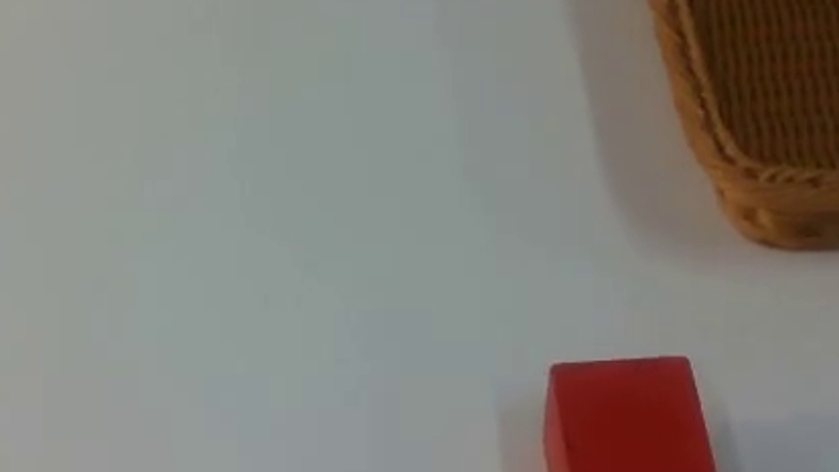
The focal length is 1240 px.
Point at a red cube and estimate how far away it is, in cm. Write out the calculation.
Pixel: (631, 452)
Edges: (546, 458), (712, 447)
Apparent size = sqrt((712 - 546)**2 + (458 - 447)**2) = 166 px
True size ~ 5.7 cm
Distance = focal length * true size / apparent size = 1240 * 5.7 / 166 = 42.6 cm
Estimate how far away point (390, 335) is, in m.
0.508
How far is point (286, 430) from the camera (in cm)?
48.4
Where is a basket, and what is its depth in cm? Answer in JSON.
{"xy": [758, 185], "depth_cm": 45.9}
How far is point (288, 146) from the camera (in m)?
0.579
